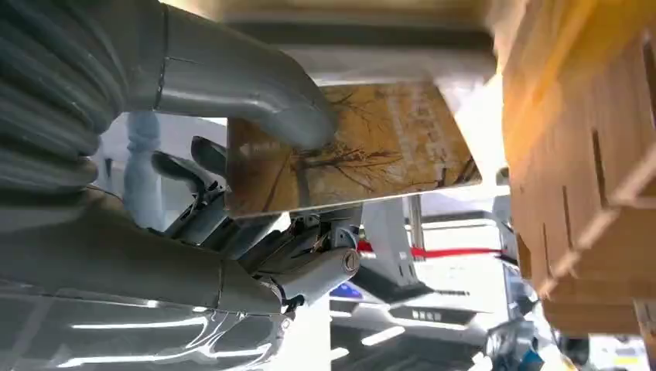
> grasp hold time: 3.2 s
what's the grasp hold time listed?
The grasp hold time is 3.2 s.
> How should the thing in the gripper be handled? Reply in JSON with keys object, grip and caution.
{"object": "thin card with tree print", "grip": "light pinch on the flat faces", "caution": "avoid bending it or knocking it on nearby wood"}
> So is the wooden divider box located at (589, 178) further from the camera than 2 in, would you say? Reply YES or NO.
YES
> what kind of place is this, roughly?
Brightly lit indoor lab or workshop
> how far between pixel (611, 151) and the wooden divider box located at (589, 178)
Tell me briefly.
roughly 0.6 in
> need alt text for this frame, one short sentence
A gripper holds a flat card with a bare-tree design near a slotted wooden structure.
